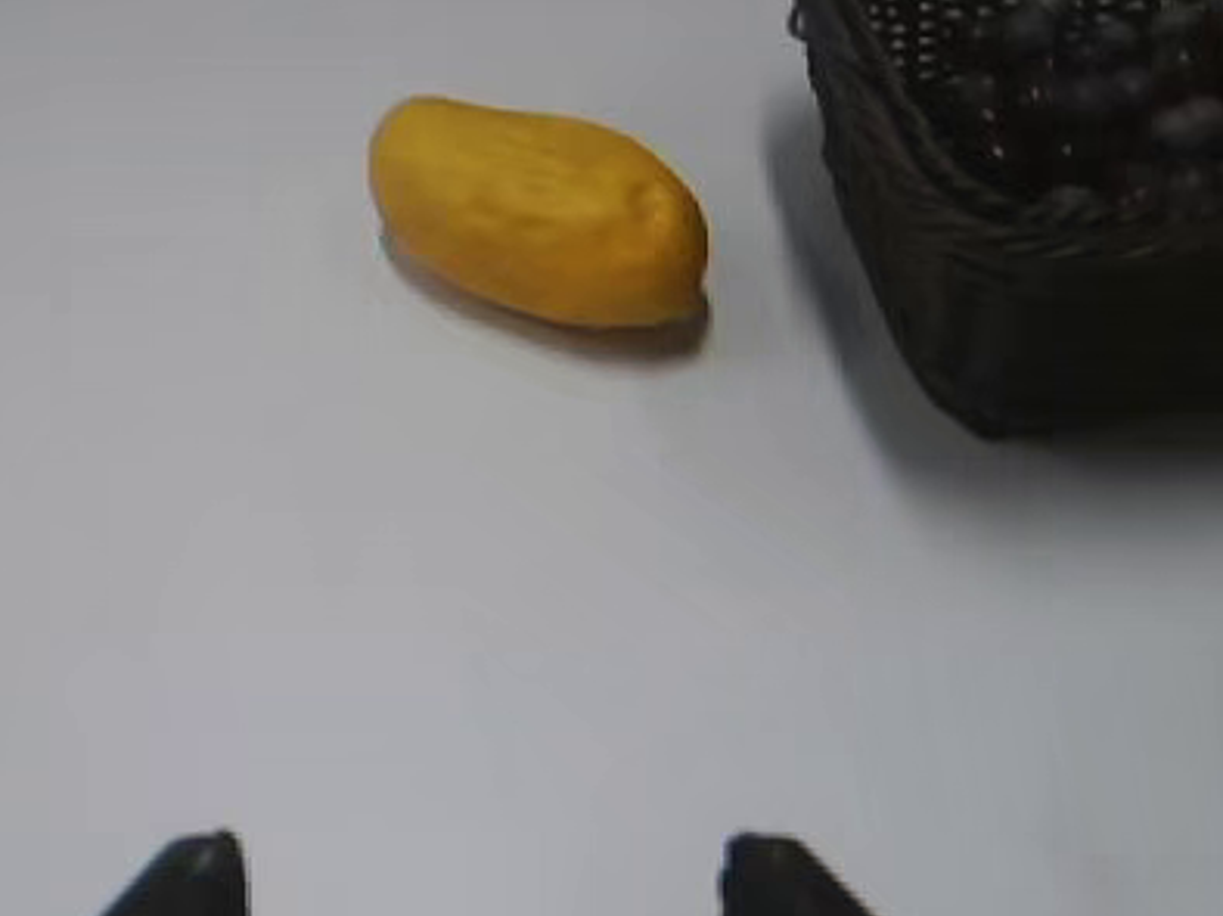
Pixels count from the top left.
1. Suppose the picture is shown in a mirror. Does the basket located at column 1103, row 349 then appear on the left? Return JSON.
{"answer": "yes"}
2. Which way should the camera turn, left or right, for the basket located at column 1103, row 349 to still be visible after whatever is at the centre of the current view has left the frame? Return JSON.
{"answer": "right"}
